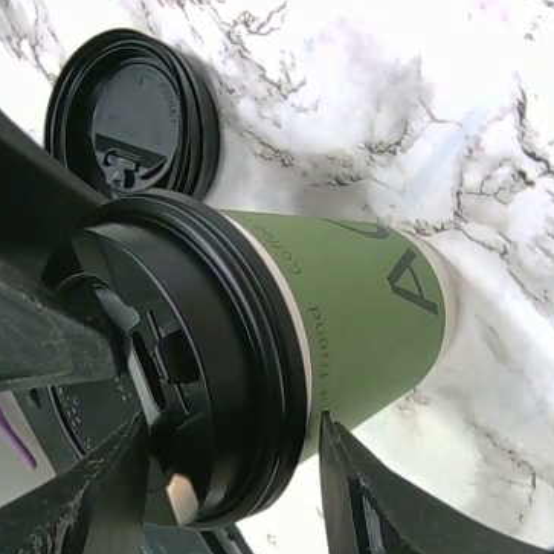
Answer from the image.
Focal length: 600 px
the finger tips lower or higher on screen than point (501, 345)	lower
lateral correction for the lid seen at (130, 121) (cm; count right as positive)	-5.4
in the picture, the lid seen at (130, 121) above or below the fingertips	above
